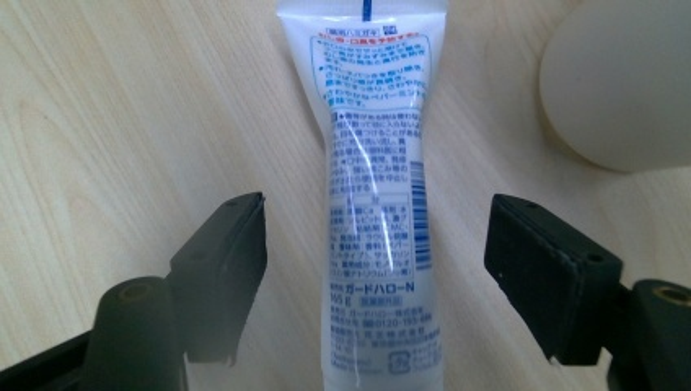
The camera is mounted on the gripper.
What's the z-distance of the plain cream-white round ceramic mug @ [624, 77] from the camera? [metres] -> 0.098 metres.
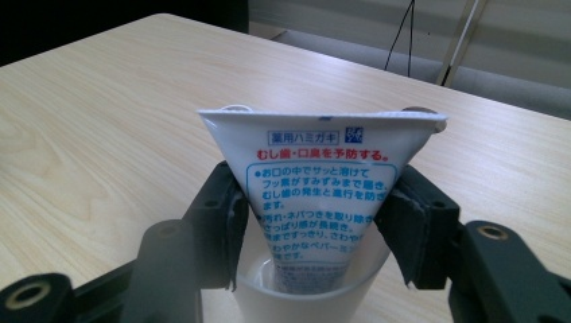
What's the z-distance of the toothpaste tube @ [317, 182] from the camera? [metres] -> 0.068 metres.
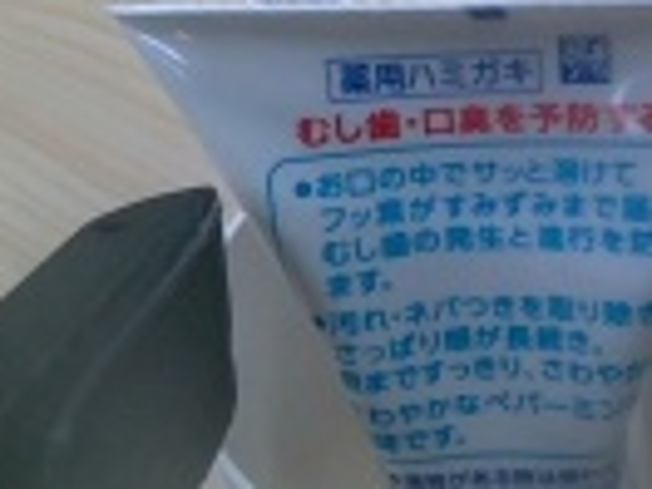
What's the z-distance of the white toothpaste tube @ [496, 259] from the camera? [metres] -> 0.100 metres.
